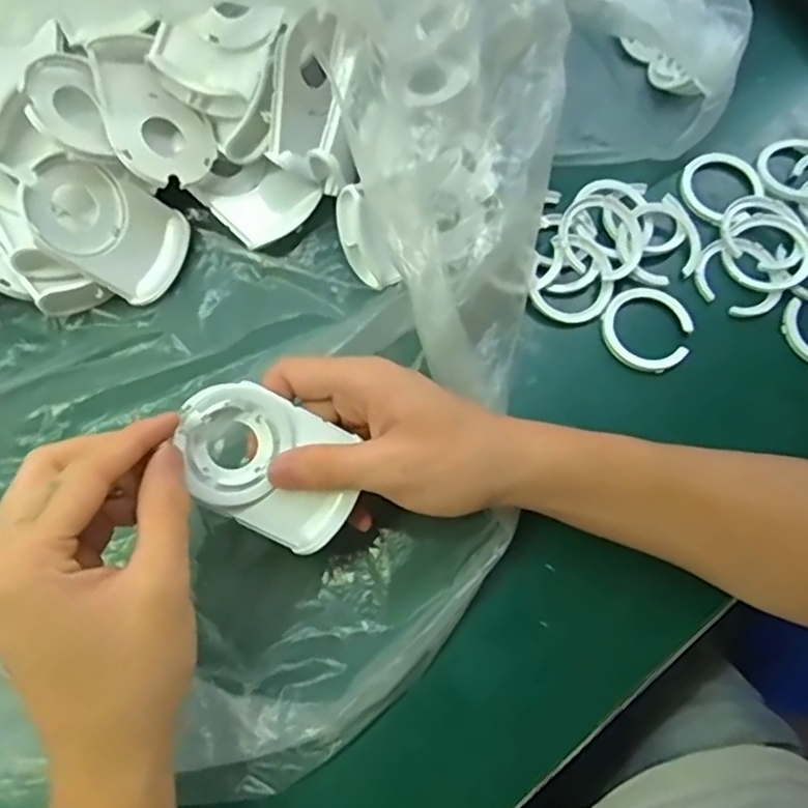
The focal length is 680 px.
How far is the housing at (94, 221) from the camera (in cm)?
36.5
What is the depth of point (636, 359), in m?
0.386
